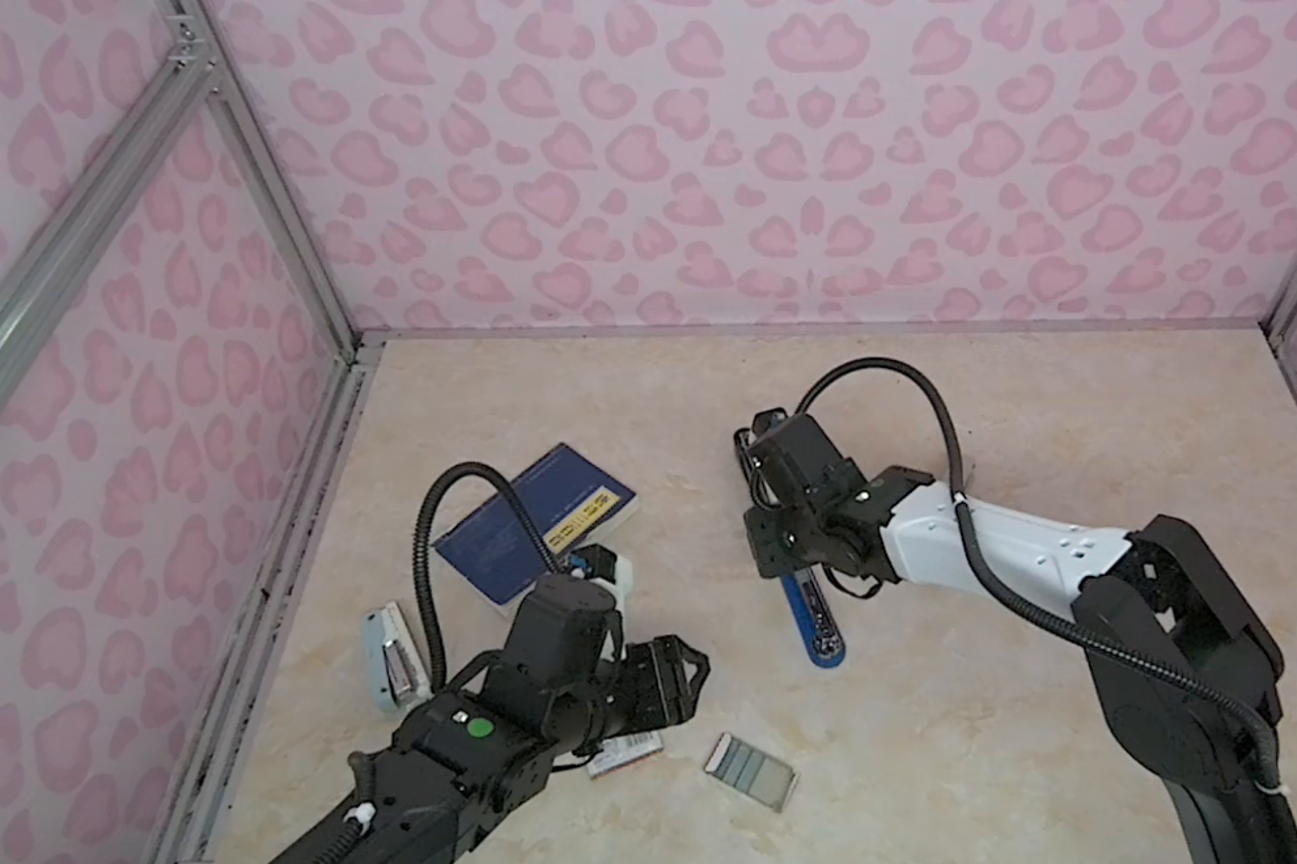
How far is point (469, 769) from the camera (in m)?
0.569
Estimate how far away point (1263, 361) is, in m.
1.219
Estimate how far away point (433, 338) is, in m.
1.230
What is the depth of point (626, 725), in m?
0.737
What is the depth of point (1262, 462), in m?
1.110
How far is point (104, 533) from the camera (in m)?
0.833
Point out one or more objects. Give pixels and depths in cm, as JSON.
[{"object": "red white staple box", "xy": [615, 753], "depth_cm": 88.3}, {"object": "staple tray with staples", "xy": [762, 778], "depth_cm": 87.4}, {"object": "dark blue booklet", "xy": [575, 502], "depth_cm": 105.0}, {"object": "small white clip object", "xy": [394, 655], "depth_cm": 94.6}, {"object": "aluminium diagonal frame bar", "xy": [170, 90], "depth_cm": 87.9}]
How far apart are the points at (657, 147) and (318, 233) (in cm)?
41.6
